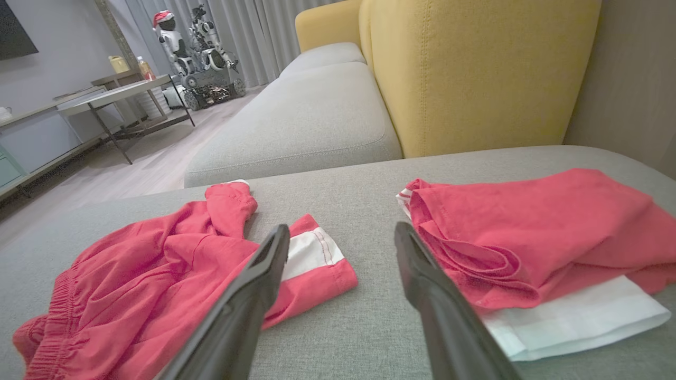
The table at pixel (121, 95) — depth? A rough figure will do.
Roughly 1689 mm.
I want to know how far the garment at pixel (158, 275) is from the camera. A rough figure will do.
Roughly 241 mm.
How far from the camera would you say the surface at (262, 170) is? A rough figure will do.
Roughly 614 mm.
